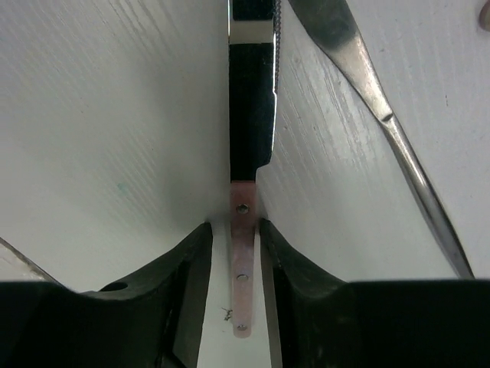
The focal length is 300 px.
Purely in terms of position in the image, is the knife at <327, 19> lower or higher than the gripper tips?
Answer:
higher
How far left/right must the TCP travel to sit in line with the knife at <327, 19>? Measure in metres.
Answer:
right by 0.032 m
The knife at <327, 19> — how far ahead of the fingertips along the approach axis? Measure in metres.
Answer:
about 0.024 m
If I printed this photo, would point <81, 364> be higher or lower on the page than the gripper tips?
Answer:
lower
